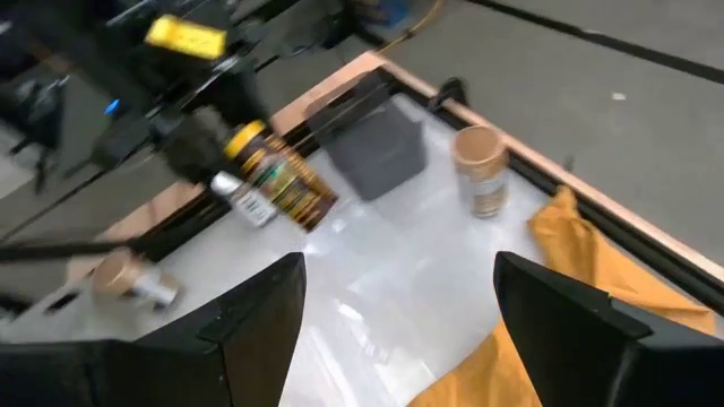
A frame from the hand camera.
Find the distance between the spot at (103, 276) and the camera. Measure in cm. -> 49.7
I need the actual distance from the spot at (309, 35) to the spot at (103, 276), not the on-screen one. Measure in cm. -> 253.7
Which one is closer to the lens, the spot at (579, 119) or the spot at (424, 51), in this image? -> spot at (579, 119)
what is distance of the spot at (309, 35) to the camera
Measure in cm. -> 265.7
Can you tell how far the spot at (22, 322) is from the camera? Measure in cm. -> 54.7
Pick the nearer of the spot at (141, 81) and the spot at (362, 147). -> spot at (141, 81)
